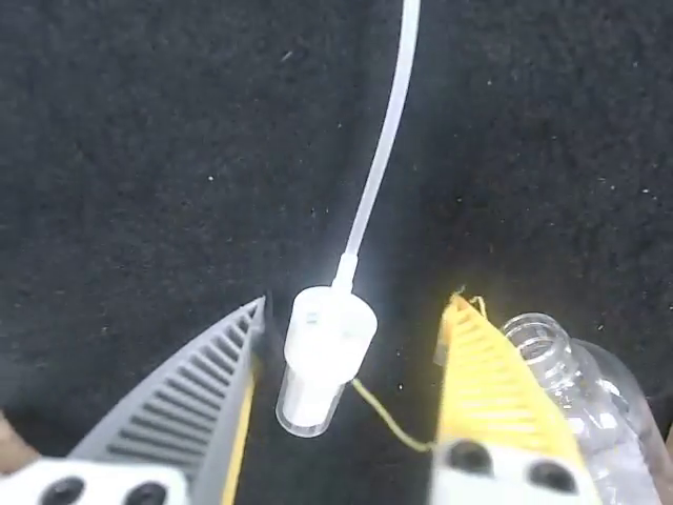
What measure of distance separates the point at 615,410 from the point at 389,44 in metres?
0.11

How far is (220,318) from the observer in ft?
0.45

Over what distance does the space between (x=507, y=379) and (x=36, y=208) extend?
0.12m

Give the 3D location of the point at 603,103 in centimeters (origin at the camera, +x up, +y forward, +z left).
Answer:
(3.7, 12.3, -7.1)

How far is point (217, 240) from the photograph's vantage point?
12.8 cm

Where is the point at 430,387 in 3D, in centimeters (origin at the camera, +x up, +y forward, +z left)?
(-4.6, 15.7, -3.5)

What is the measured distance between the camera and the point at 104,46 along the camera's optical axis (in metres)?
0.11

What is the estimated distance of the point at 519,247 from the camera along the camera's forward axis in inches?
5.45

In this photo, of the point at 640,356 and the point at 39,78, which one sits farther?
the point at 640,356

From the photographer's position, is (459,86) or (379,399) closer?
(459,86)

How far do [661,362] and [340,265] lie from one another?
119 millimetres

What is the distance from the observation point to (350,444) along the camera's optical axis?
0.16 metres

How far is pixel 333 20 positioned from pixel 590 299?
11.2 cm

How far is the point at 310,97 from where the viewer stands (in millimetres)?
115

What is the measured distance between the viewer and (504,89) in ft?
0.39

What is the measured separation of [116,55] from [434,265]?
9.7 cm

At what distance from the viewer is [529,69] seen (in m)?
0.12

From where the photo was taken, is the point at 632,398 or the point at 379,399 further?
the point at 379,399

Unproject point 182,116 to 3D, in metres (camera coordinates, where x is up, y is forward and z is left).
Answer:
(0.031, 0.114, 0.034)

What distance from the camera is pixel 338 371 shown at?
0.385 feet

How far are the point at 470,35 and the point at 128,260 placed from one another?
0.338 ft

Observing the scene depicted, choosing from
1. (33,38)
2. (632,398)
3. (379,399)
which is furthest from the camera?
(379,399)

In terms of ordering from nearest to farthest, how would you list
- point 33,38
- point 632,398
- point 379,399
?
point 33,38 < point 632,398 < point 379,399
